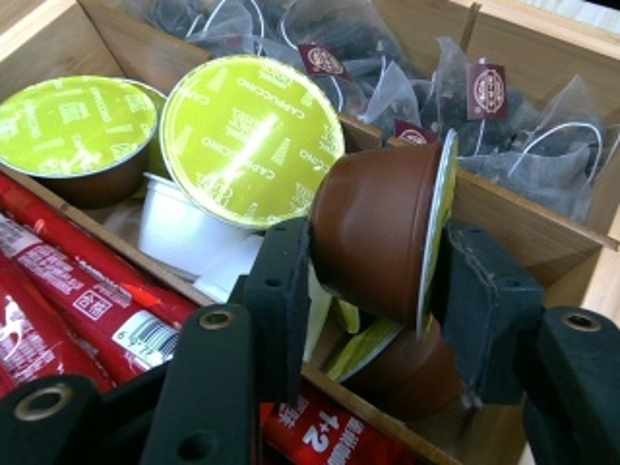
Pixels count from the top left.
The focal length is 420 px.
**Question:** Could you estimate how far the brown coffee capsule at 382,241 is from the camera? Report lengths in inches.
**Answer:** about 3.2 in

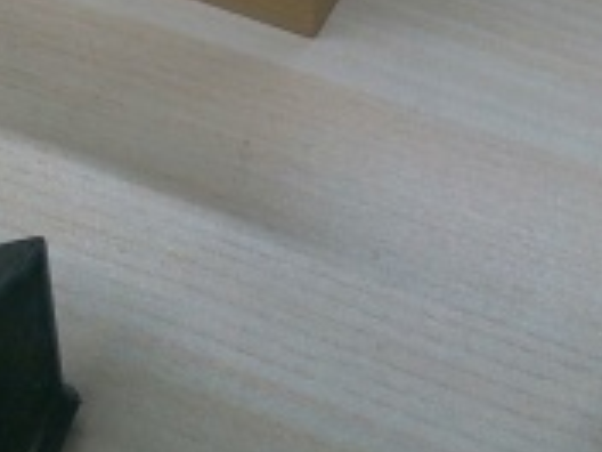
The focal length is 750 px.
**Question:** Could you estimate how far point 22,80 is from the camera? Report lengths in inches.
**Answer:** about 5.0 in

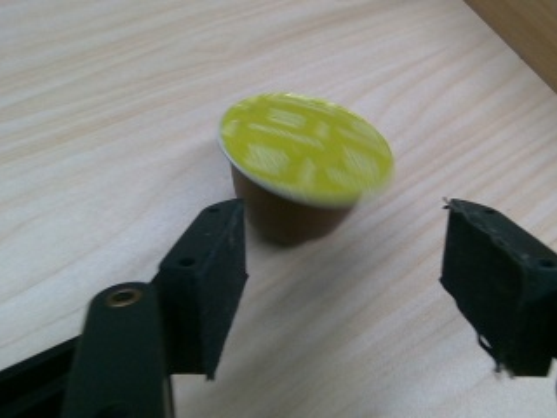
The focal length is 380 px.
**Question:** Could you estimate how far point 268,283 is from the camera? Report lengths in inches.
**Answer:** about 5.1 in

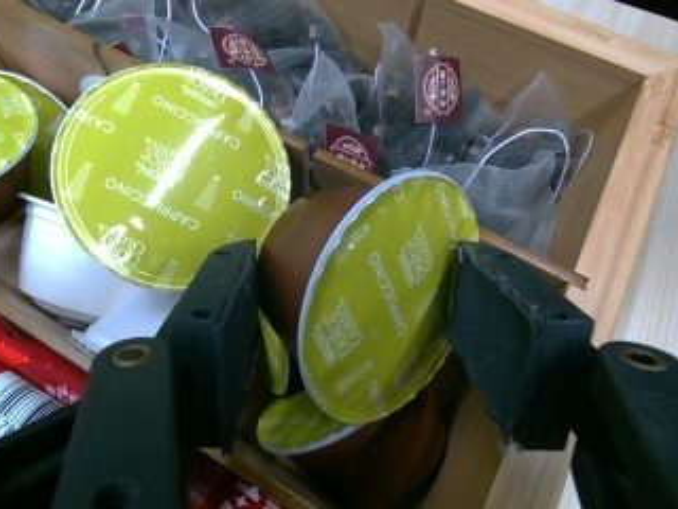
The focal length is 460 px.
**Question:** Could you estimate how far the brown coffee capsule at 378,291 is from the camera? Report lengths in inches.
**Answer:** about 3.3 in

